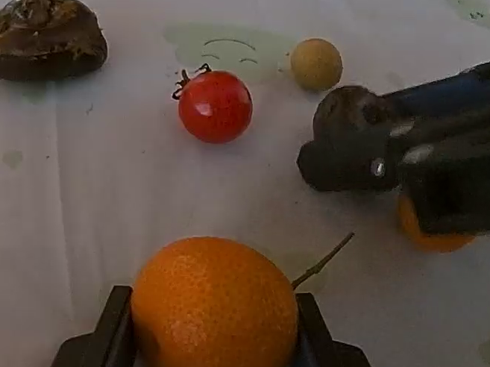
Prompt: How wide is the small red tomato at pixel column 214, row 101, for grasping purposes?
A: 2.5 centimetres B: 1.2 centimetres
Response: A

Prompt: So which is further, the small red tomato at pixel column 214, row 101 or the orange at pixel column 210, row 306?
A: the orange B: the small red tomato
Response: B

